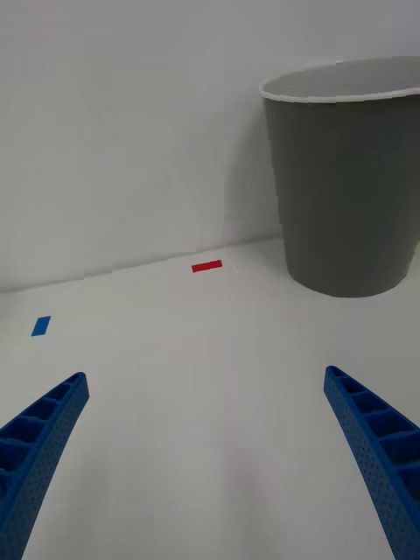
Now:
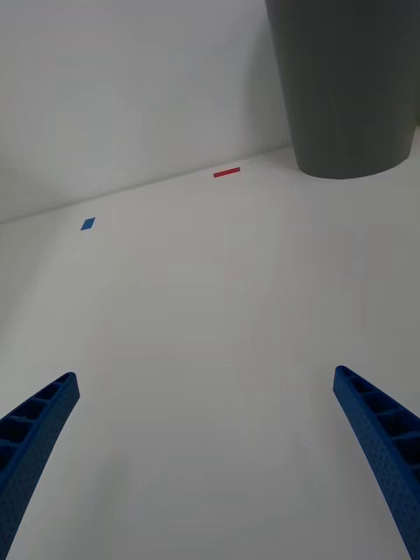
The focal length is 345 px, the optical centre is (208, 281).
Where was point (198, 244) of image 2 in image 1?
[182, 384]
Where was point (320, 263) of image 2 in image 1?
[337, 441]
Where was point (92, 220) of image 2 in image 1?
[46, 319]
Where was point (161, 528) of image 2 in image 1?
out of view
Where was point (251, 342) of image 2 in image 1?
out of view
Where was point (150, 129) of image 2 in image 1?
[120, 215]
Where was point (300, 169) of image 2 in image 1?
[289, 273]
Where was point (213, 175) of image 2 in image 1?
[192, 268]
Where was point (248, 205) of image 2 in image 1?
[238, 324]
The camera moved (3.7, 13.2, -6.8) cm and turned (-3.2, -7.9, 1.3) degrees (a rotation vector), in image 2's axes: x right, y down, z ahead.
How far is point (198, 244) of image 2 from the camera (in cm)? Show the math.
In image 1: (182, 384)
Lens distortion: small
Corrected for the turn = (182, 384) rotated by (3.2, 7.9, -1.3) degrees = (232, 363)
Disparity in y = 363 - 244 = 119 px
Pixels from centre = 363 - 281 = 82 px
Depth = (focal length * move down - pixels from centre * move ahead) / disparity = (345 * 13.2 - 82 * (-6.8)) / 119 = (4554 - (-557.6)) / 119 = 5111.6 / 119 = 43.0 cm
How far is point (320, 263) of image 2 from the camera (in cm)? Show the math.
In image 1: (337, 441)
Lens distortion: small
Corrected for the turn = (337, 441) rotated by (3.2, 7.9, -1.3) degrees = (394, 424)
Disparity in y = 424 - 263 = 161 px
Pixels from centre = 424 - 281 = 143 px
Depth = (focal length * move down - pixels from centre * move ahead) / disparity = (345 * 13.2 - 143 * (-6.8)) / 161 = (4554 - (-972.4)) / 161 = 5526.4 / 161 = 34.3 cm
